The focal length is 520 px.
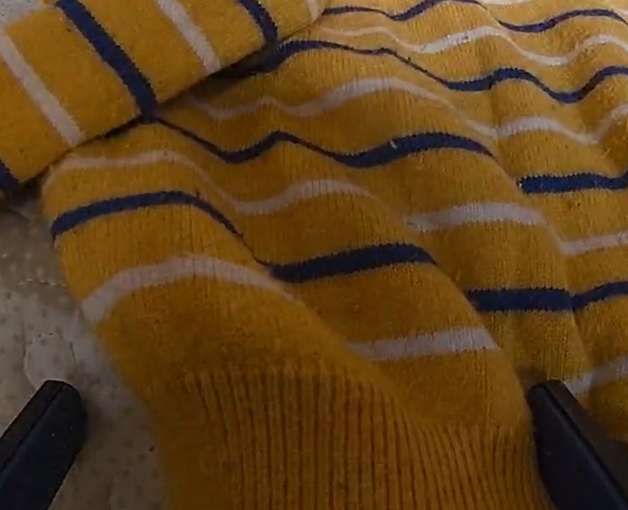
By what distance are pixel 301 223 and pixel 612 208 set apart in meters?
0.087

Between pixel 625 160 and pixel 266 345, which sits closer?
pixel 266 345

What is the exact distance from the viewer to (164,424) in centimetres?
8.8

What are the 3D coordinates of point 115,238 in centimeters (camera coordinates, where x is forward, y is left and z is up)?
(9.7, 3.9, 0.3)

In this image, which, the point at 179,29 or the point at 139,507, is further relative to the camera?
the point at 179,29

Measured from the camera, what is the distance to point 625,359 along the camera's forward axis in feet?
0.339

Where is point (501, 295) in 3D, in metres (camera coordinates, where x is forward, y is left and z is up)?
(0.110, -0.041, -0.009)

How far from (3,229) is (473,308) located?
122mm

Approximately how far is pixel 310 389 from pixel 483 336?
3.7 cm

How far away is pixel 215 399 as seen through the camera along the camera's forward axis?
8.4 cm

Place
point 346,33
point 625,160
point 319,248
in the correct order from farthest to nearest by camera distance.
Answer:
1. point 346,33
2. point 625,160
3. point 319,248

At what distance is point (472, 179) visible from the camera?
0.397 feet

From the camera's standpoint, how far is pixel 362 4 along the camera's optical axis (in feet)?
0.578

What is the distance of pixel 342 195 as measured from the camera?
0.389 feet

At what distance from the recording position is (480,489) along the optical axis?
0.275 ft

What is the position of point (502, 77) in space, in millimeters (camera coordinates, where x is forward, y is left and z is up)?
(149, -60, 55)

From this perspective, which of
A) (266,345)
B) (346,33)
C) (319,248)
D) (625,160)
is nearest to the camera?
(266,345)

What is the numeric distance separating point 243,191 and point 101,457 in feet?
0.230

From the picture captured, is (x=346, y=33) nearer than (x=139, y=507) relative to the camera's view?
No

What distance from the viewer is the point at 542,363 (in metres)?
0.104

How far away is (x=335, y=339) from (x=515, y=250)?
0.157ft

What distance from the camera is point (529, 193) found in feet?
0.426

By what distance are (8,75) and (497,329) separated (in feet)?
0.435
